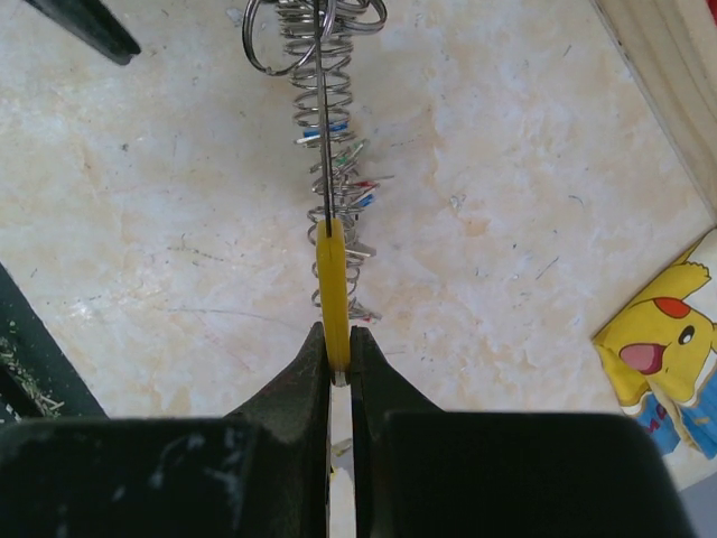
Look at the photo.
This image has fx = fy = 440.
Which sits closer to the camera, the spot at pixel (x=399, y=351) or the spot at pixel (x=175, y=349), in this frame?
The spot at pixel (x=175, y=349)

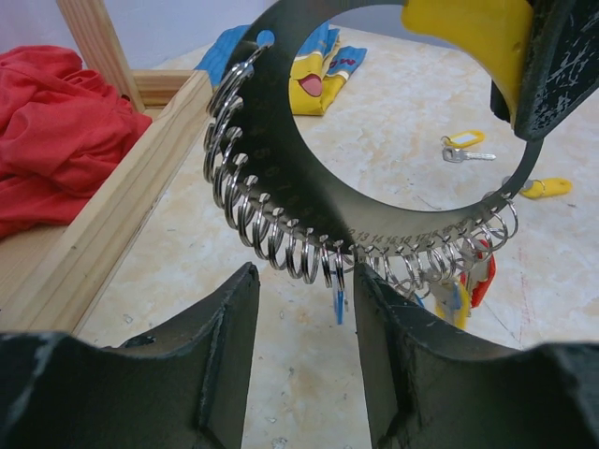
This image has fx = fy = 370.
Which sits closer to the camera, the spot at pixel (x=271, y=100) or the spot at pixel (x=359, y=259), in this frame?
The spot at pixel (x=271, y=100)

